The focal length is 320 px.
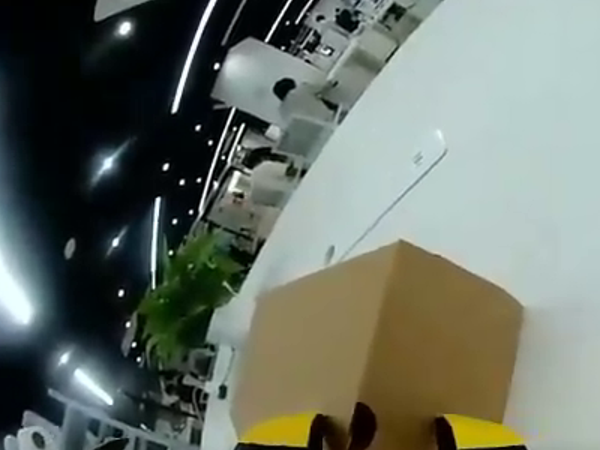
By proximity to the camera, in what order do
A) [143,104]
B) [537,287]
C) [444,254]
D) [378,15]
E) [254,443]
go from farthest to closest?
[143,104], [378,15], [444,254], [537,287], [254,443]

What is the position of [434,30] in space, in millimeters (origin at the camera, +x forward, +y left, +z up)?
(546, -254, 433)

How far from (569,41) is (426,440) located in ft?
1.059

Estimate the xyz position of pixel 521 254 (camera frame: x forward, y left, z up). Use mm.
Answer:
(158, -133, -14)

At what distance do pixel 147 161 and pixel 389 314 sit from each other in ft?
17.695

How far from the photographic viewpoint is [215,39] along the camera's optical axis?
469.0 centimetres

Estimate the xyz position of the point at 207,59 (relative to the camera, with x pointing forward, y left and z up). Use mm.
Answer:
(4823, 1715, 2887)

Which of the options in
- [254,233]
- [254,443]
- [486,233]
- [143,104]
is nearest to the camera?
[254,443]

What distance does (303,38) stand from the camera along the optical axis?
547.1 cm

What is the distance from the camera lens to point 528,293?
5.56 inches

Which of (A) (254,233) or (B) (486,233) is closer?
(B) (486,233)

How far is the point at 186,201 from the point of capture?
20.299ft

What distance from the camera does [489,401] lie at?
11.0cm

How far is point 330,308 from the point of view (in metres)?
0.149

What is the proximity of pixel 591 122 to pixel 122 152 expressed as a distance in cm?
496.7

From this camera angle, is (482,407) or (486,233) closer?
(482,407)

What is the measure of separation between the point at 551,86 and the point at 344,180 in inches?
17.61

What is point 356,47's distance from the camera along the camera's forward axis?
8.938 ft

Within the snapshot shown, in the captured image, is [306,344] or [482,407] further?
[306,344]

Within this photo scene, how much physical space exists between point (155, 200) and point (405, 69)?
5.494 metres

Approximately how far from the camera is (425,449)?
0.088 meters

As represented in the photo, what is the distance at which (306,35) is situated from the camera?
5.423m

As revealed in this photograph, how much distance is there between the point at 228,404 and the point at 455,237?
920 mm
